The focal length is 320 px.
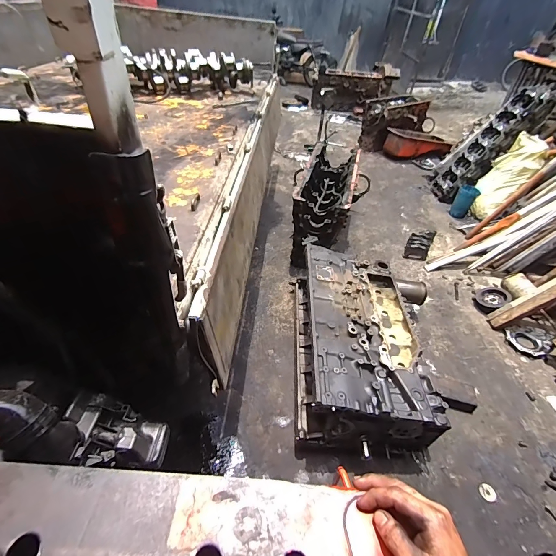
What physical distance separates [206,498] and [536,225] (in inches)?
101.54

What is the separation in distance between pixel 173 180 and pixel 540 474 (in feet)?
6.26

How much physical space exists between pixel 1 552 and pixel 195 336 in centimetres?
55.4

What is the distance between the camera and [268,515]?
0.35 metres

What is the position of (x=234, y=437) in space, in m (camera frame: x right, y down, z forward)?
(-0.189, 0.693, 1.374)

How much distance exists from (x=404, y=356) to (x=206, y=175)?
1147 mm

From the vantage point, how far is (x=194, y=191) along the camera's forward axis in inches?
47.28

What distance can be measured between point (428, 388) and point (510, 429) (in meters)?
0.52

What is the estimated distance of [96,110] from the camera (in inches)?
16.42

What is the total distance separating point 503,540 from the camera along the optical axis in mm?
1140

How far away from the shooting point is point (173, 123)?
66.70 inches

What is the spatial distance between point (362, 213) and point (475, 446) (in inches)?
76.51

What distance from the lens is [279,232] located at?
2503 mm

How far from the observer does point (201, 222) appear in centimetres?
104.3

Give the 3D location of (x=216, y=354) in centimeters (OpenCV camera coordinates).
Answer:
(-19.0, 23.3, 96.8)

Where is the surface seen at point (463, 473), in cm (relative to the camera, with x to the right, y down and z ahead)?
(76.7, 80.7, 130.2)

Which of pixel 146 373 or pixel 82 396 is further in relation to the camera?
pixel 146 373

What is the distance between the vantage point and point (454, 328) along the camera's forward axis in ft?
6.25

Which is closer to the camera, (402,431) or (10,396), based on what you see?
(10,396)

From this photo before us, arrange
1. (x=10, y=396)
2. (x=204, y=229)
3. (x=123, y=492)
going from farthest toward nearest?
(x=204, y=229), (x=10, y=396), (x=123, y=492)

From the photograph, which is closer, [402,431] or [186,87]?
[402,431]

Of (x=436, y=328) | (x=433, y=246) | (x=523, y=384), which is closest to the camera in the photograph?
(x=523, y=384)

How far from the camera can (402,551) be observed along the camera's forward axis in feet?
1.01
